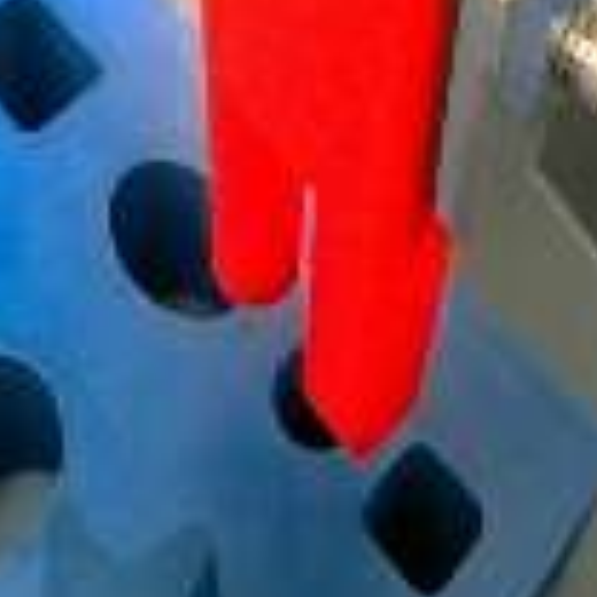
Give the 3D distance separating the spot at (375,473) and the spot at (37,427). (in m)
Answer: Approximately 0.093 m.
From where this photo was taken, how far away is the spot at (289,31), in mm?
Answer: Estimated at 129 mm.
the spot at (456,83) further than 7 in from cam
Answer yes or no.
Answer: no
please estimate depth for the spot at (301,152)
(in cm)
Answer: 14.1 cm.
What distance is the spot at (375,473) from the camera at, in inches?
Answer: 8.3 in.
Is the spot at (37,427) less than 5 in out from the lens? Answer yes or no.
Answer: no
